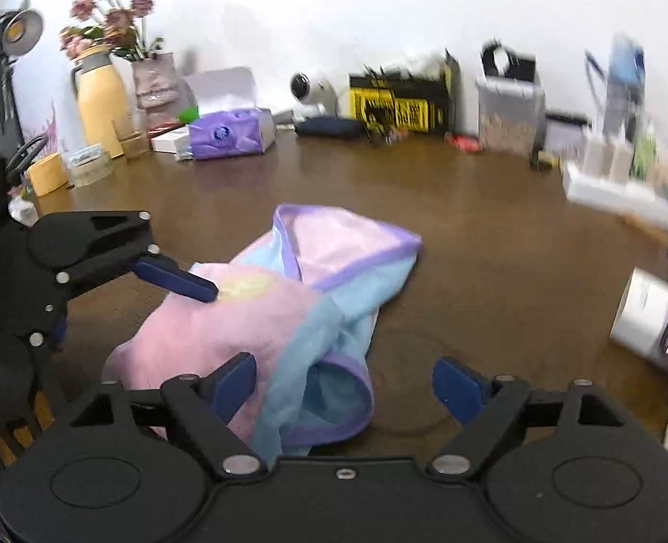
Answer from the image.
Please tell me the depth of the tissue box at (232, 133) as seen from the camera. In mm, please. 546 mm
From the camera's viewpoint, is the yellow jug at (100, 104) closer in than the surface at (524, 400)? nope
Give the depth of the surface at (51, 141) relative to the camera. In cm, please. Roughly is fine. 154 cm
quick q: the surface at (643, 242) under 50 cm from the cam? yep
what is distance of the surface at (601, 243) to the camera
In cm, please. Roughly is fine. 29 cm
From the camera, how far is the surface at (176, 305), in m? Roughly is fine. 0.20 m
